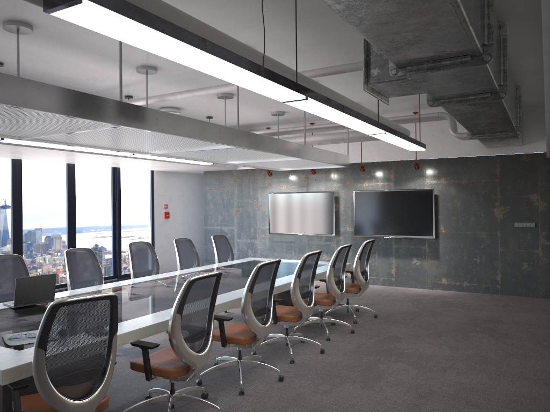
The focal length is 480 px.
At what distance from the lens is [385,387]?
4.32m

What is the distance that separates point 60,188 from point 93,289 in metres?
5.05

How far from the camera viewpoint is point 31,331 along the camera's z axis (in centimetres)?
351

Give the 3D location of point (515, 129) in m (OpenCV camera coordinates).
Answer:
(3.31, -1.06, 6.55)

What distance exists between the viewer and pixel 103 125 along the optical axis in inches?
150

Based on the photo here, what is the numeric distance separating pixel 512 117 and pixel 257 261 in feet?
13.9

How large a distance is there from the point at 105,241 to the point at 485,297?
7784mm

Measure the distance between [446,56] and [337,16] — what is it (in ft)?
4.42

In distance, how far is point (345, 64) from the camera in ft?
17.1

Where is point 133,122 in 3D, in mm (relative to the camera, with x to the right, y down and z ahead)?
(-1137, -671, 3826)

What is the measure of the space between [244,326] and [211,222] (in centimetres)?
729

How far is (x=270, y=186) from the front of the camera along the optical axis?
1102 cm

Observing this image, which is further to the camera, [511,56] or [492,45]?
[511,56]

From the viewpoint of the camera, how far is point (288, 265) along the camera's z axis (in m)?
7.27

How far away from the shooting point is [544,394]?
4.12 metres

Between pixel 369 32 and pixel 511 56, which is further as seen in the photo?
pixel 511 56

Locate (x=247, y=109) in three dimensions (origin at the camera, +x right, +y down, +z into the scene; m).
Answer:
(-0.47, -1.69, 8.32)

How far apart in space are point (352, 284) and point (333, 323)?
0.82 metres

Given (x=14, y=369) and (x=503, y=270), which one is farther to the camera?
(x=503, y=270)

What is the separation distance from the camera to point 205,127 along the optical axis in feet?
15.2

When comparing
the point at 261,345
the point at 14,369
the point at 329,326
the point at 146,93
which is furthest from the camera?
the point at 329,326

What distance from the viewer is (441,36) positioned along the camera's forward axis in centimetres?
289

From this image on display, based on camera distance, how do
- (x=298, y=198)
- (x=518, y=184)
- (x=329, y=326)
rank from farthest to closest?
1. (x=298, y=198)
2. (x=518, y=184)
3. (x=329, y=326)
